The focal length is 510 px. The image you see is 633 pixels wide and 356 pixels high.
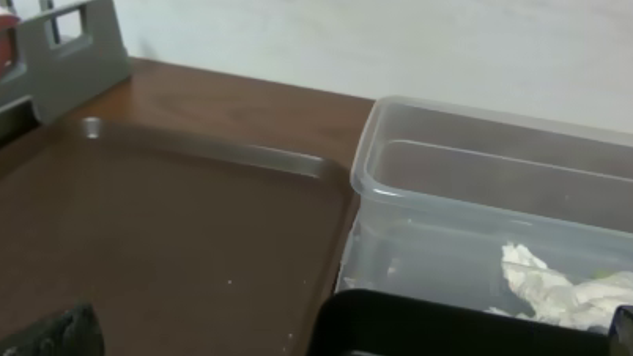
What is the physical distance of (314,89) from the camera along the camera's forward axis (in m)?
0.64

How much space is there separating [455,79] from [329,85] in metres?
0.15

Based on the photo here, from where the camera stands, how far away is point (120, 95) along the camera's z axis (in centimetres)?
58.0

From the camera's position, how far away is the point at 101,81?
0.58 meters

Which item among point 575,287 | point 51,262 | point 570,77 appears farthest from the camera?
point 570,77

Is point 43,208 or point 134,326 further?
point 43,208

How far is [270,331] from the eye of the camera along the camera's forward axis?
30.7 cm

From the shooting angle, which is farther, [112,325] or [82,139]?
[82,139]

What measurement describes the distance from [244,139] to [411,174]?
0.19m

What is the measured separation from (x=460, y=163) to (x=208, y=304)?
8.04 inches

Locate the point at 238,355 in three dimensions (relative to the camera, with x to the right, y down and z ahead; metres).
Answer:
(-0.043, 0.099, 0.292)

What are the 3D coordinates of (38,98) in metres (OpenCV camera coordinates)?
(-0.262, -0.075, 0.494)

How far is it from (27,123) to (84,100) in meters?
0.07

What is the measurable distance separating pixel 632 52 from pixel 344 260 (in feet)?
1.34

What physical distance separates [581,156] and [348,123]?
258 mm

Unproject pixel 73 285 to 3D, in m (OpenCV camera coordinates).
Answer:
(-0.152, 0.067, 0.330)

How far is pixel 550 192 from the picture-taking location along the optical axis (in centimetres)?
37.9

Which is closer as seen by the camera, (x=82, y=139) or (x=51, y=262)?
(x=51, y=262)

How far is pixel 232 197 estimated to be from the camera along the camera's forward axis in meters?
0.42

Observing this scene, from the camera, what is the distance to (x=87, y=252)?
1.167 feet

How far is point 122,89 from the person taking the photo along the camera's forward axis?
59.3 cm

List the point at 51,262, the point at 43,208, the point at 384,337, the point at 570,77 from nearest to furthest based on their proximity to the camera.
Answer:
1. the point at 384,337
2. the point at 51,262
3. the point at 43,208
4. the point at 570,77

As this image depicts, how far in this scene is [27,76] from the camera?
47.7 centimetres
